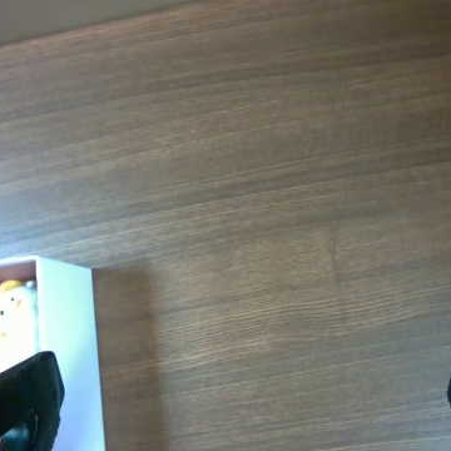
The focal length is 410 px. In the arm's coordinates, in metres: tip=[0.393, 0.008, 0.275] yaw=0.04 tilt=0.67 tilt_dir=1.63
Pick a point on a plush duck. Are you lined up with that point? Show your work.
Plush duck: pixel (14, 302)
Going straight down, the gripper lands at: (269, 336)
Offset right in the picture: about -0.223 m
Offset up in the picture: about 0.026 m
Picture right, in the arm's axes = (cos(yaw), sin(yaw)) = (cos(0.04), sin(0.04)) = (0.999, 0.040)
Picture up, in the arm's axes = (-sin(yaw), cos(yaw)) = (-0.040, 0.999)
Move = offset right * picture right + offset up * picture up = -0.223 * (0.999, 0.040) + 0.026 * (-0.040, 0.999) = (-0.224, 0.017) m
Goal = tip + move = (0.393, 0.008) + (-0.224, 0.017) = (0.169, 0.025) m
Distance to move = sqrt((-0.224)^2 + 0.017^2) = 0.225 m
Lined up (within 0.02 m)? 0.225 >= 0.02, so no
